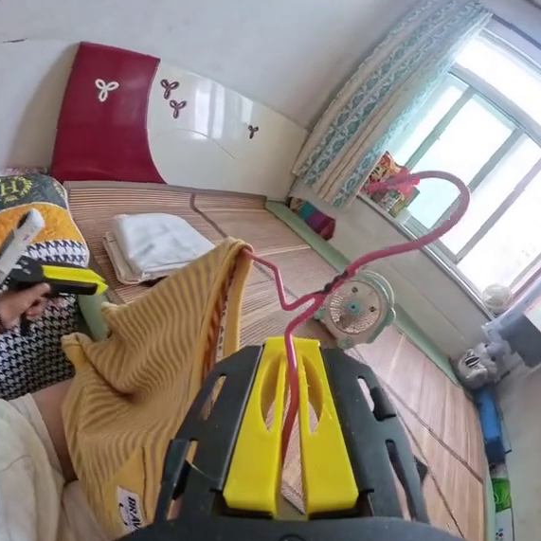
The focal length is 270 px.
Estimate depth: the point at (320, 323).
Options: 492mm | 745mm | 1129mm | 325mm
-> 1129mm
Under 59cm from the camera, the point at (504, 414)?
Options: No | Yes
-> No
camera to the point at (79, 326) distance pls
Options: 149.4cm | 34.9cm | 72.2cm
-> 72.2cm
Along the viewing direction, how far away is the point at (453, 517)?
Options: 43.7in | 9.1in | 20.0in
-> 20.0in
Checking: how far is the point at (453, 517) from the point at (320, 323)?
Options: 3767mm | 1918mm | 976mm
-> 976mm
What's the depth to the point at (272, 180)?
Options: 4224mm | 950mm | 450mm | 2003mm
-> 2003mm
